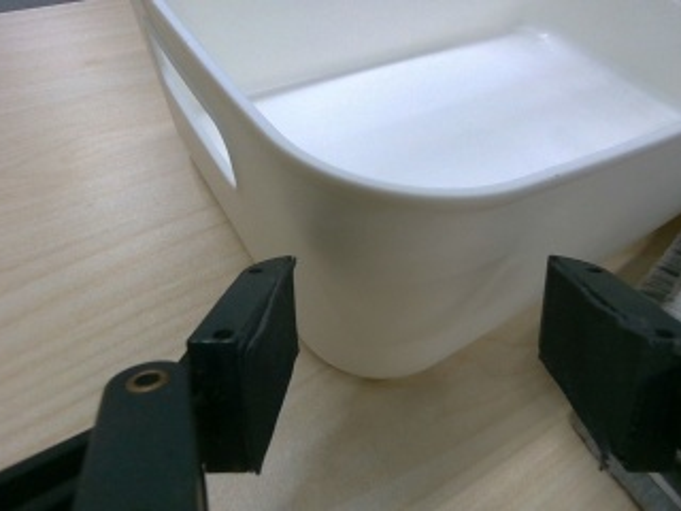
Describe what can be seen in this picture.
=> An open black gripper is in front of a white plastic container with rounded corners and a slot handle, resting on a light wood-grain surface, with part of a grey object at the right edge.
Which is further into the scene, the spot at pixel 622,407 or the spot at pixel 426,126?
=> The spot at pixel 426,126
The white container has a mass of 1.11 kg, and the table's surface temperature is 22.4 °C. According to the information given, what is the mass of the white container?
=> The white container has a mass of 1.11 kg.
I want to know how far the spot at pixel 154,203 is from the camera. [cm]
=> 20.9 centimetres
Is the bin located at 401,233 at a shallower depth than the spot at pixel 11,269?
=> Yes
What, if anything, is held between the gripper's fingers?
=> Nothing; the gripper is open.
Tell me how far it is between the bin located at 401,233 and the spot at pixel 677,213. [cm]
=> 18.0 centimetres
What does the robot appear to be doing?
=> Possibly approaching a container
